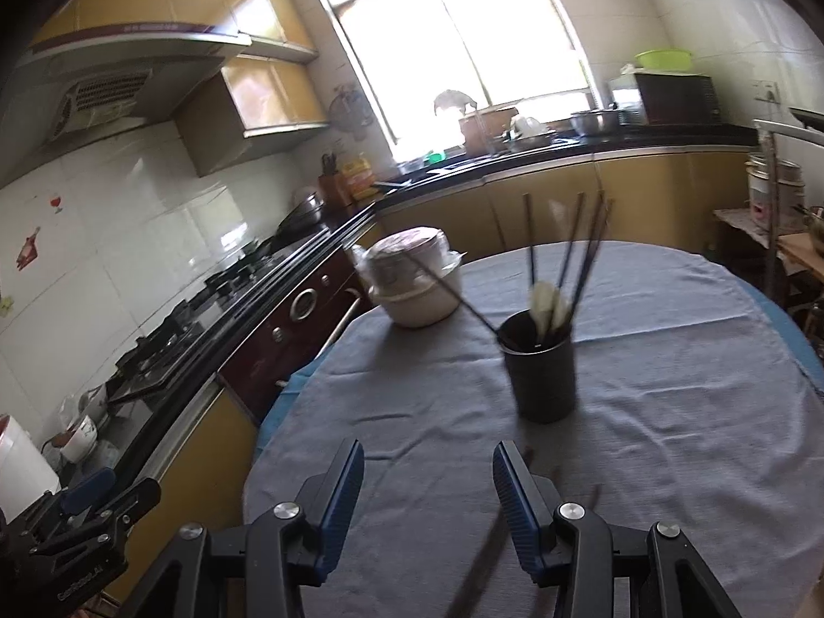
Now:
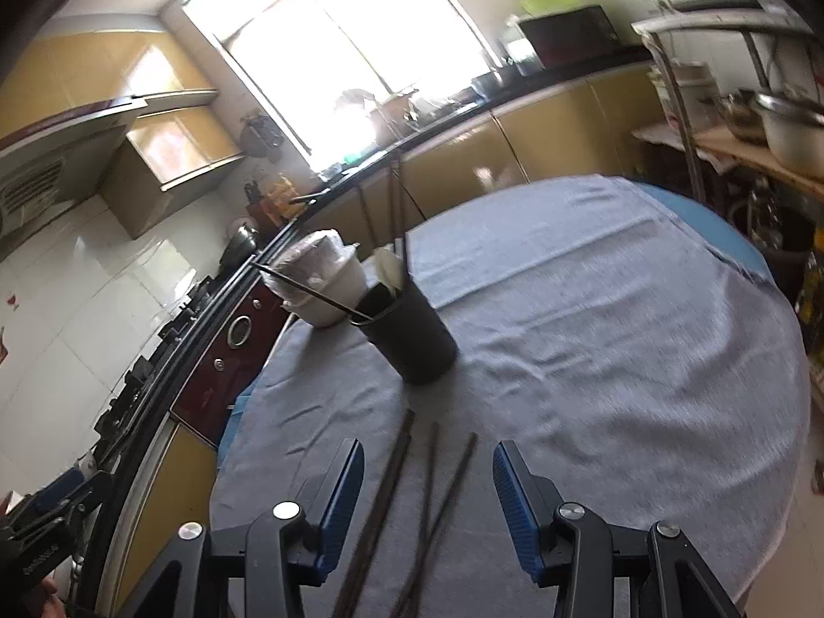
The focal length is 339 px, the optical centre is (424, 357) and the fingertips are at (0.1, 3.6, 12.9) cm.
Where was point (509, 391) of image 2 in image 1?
[630, 451]
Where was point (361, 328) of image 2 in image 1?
[512, 355]
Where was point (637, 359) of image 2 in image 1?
[735, 445]
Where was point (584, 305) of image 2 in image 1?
[694, 384]
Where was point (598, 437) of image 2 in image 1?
[703, 506]
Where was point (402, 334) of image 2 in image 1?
[547, 372]
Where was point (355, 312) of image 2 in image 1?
[506, 338]
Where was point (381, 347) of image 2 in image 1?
[514, 377]
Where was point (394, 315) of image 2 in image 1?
[552, 353]
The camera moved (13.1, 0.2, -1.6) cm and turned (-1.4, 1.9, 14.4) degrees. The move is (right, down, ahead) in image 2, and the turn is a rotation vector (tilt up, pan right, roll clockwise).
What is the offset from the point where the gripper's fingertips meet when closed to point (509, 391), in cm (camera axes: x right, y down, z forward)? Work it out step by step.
Same point in image 1: (630, 451)
Lens distortion: too large to triangulate
Depth by eye ≈ 30.0 cm
Right of the camera ≈ 7.8 cm
Down from the camera ≈ 3.1 cm
From the fingertips = (right, down, depth) - fingertips = (7.8, 3.1, 30.0) - (0.1, 3.6, 12.9) = (7.7, -0.5, 17.1) cm
Is that point where the fingertips would close? no
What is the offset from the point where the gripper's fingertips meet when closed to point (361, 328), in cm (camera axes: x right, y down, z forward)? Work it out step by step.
Same point in image 1: (512, 355)
Lens distortion: small
With the camera's turn undone = (512, 355) rotated by (1.4, -1.9, -14.4) degrees = (496, 327)
Disparity in x = 496 - 361 = 135 px
Pixels from centre = 496 - 424 = 72 px
Depth = (focal length × move right - pixels from centre × move ahead) / disparity = (339 × 13.1 - 72 × (-1.6)) / 135 = (4440.9 - (-115.2)) / 135 = 4556.1 / 135 = 33.7 cm
Right of the camera ≈ -6.4 cm
Down from the camera ≈ -3.0 cm
From the fingertips = (right, down, depth) - fingertips = (-6.4, -3.0, 33.7) - (0.1, 3.6, 12.9) = (-6.5, -6.6, 20.8) cm
Is that point where the fingertips would close? no
